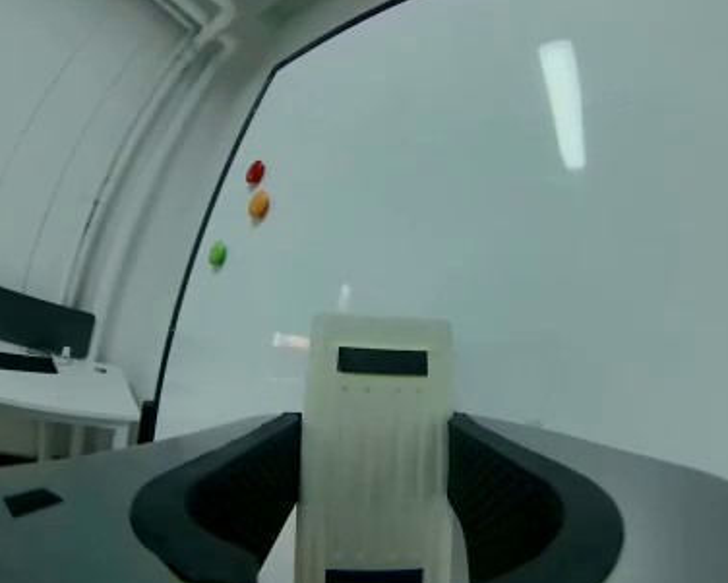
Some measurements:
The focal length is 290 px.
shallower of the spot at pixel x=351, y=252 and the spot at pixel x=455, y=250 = The spot at pixel x=455, y=250
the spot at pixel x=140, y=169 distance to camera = 1.305 m
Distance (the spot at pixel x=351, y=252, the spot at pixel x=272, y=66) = 1.882 m
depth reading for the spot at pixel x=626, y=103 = 0.101 m
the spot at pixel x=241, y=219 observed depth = 0.313 m
